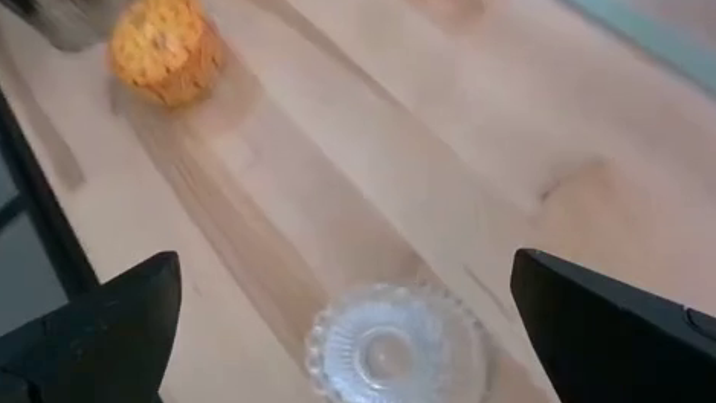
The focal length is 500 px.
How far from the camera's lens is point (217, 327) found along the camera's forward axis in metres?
0.24

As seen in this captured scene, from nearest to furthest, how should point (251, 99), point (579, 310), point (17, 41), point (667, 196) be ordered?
point (579, 310), point (667, 196), point (251, 99), point (17, 41)

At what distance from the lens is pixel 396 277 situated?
0.23 m

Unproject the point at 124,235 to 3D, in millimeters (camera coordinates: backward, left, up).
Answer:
(-268, 131, -19)

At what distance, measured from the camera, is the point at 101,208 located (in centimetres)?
27.7

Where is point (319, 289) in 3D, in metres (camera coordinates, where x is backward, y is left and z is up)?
(-0.235, 0.019, -0.042)

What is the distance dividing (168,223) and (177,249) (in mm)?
17

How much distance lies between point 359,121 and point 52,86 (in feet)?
0.72

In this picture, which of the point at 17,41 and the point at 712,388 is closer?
the point at 712,388

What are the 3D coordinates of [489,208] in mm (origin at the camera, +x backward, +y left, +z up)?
(-232, -59, -3)

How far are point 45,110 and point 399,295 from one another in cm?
26.4

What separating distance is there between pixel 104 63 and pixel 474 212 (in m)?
0.26

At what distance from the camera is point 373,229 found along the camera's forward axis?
23.9 centimetres

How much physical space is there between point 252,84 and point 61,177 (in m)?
0.13

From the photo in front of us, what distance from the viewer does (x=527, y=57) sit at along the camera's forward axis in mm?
251

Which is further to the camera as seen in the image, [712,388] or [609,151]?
[609,151]

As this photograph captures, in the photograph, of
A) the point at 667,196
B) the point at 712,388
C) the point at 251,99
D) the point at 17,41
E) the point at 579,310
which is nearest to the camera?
the point at 712,388

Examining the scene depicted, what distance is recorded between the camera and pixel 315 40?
11.12 inches

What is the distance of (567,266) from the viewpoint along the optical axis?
100mm

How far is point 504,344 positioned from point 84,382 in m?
0.18

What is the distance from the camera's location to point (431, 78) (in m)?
0.26

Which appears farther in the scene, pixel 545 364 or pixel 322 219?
pixel 322 219

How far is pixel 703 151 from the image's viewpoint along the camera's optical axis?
22.0cm
